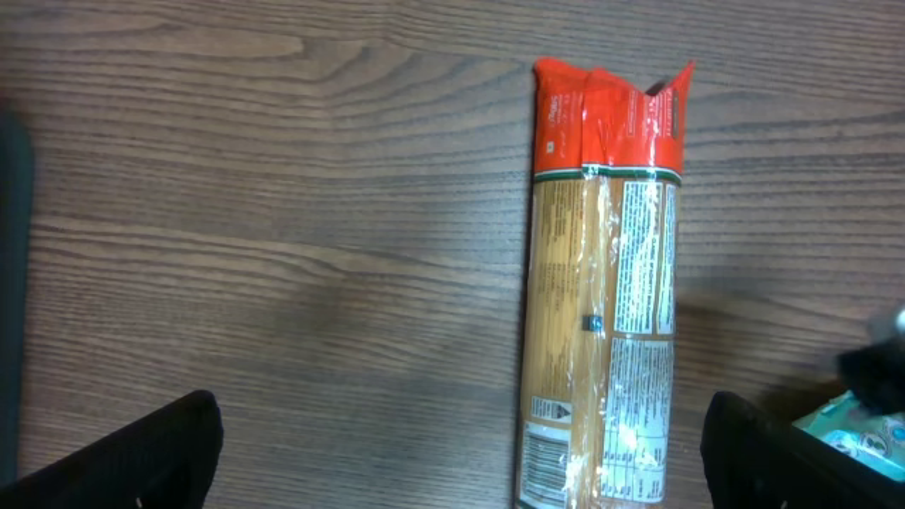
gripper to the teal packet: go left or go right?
right
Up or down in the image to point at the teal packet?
down
